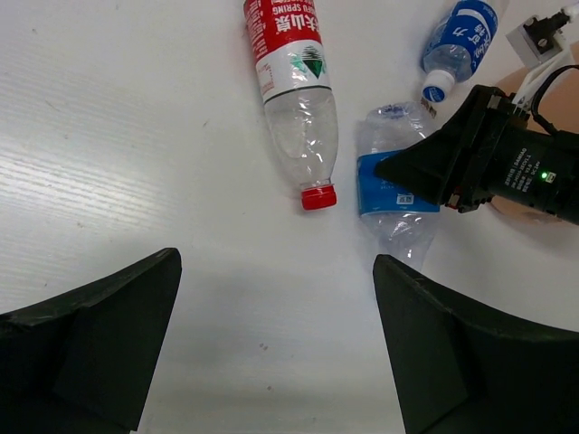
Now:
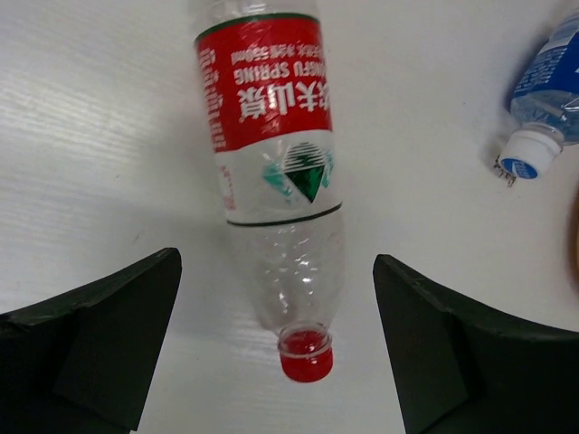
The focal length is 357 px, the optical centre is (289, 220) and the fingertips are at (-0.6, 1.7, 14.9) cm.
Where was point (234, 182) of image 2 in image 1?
[273, 70]
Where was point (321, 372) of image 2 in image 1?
[328, 201]
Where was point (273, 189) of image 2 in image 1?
[297, 69]
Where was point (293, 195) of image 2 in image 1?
[308, 72]
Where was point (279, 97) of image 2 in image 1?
[296, 20]
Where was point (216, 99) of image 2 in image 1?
[261, 26]
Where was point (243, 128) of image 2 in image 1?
[278, 37]
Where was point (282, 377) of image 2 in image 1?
[301, 222]
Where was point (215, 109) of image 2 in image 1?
[261, 32]
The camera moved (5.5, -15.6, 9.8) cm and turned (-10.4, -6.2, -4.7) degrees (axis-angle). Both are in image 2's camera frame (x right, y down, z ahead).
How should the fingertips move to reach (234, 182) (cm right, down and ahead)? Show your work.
Same point in image 1: (273, 70)
Lens distortion: small
With the camera's turn undone = (273, 70) rotated by (10.4, 6.2, 4.7) degrees = (329, -13)
Parallax in y = -13 - 182 = -195 px
Pixels from centre = -13 - 220 = -233 px
Depth = (focal length * move down - pixels from centre * move ahead) / parallax = (357 * (-15.6) - (-233) * 9.8) / (-195) = (-5569.2 - (-2283.4)) / (-195) = -3285.8 / (-195) = 16.9 cm
Right of the camera = (x - centre x) * depth / focal length = (234 - 289) * 16.9 / 357 = -2.6 cm
Down from the camera = (y - centre y) * depth / focal length = (182 - 220) * 16.9 / 357 = -1.8 cm
From the fingertips = (right, down, depth) - fingertips = (-2.6, -1.8, 16.9) - (-0.6, 1.7, 14.9) = (-2.0, -3.5, 2.0) cm
Between the fingers? no
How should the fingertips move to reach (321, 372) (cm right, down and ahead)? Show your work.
Same point in image 1: (328, 201)
Lens distortion: small
With the camera's turn undone = (328, 201) rotated by (10.4, 6.2, 4.7) degrees = (374, 139)
Parallax in y = 139 - 372 = -233 px
Pixels from centre = 139 - 220 = -81 px
Depth = (focal length * move down - pixels from centre * move ahead) / parallax = (357 * (-15.6) - (-81) * 9.8) / (-233) = (-5569.2 - (-793.8)) / (-233) = -4775.4 / (-233) = 20.5 cm
Right of the camera = (x - centre x) * depth / focal length = (321 - 289) * 20.5 / 357 = 1.8 cm
Down from the camera = (y - centre y) * depth / focal length = (372 - 220) * 20.5 / 357 = 8.7 cm
From the fingertips = (right, down, depth) - fingertips = (1.8, 8.7, 20.5) - (-0.6, 1.7, 14.9) = (2.4, 7.0, 5.6) cm
Between the fingers? no
